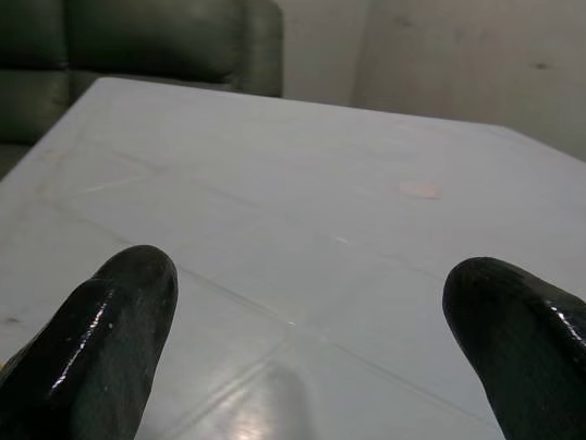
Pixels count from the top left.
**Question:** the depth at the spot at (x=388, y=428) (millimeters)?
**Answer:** The depth is 194 millimeters.

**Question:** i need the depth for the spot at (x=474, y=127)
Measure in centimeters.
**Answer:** I'd estimate 81.7 centimeters.

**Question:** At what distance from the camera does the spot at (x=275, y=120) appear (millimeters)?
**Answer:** Around 775 millimeters.

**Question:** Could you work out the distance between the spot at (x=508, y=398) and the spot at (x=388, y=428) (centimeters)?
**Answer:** Around 13.2 centimeters, point to point.

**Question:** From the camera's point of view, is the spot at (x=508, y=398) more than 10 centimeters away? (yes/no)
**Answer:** No

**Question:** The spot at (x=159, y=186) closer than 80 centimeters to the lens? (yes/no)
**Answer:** Yes

